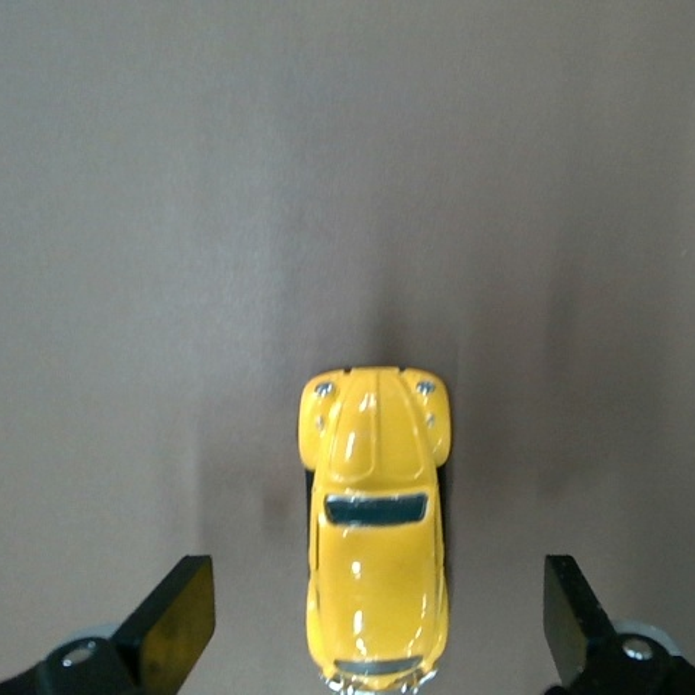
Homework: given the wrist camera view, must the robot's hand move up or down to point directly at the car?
up
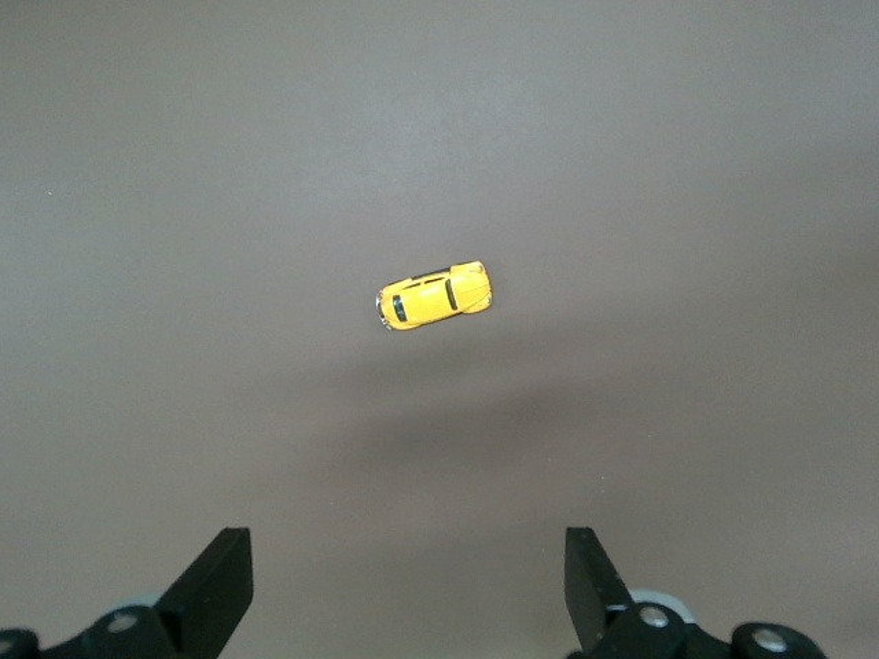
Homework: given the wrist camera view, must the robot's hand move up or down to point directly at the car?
up
